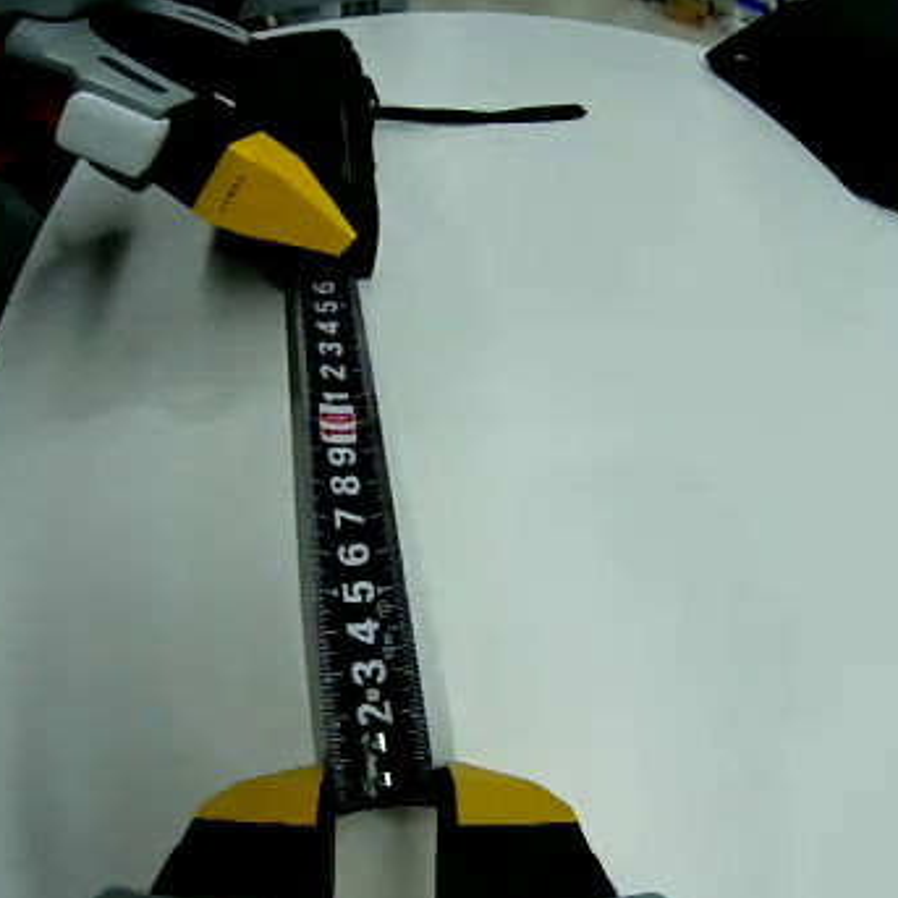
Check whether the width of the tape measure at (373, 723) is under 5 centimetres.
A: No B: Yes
B: Yes
